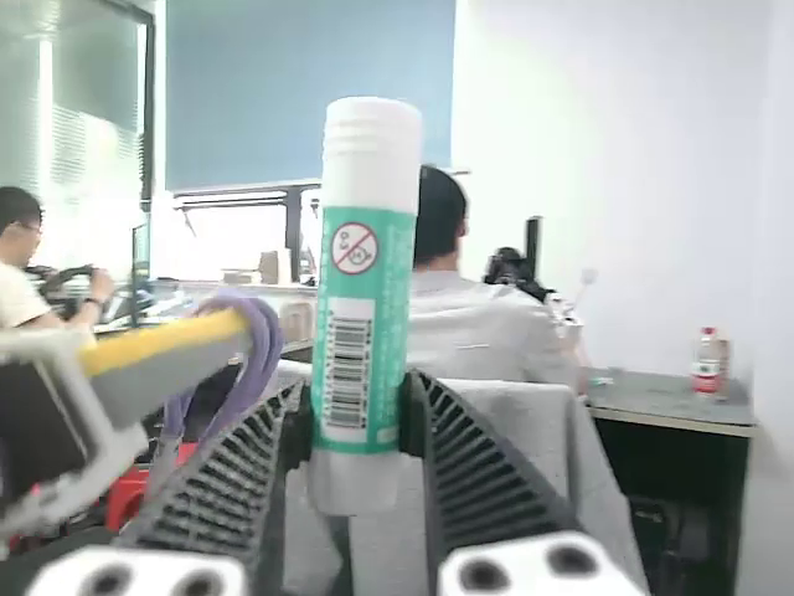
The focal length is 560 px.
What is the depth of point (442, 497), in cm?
9.4
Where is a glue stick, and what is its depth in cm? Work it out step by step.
Location: (361, 292)
Edges: (348, 514), (375, 97)
Apparent size = √((375 - 348)² + (514 - 97)²) = 418 px
Physical size ≈ 9.3 cm
Distance = focal length · physical size / apparent size = 560 · 9.3 / 418 = 12.5 cm
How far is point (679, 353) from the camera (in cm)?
191.5
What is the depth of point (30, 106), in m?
3.004
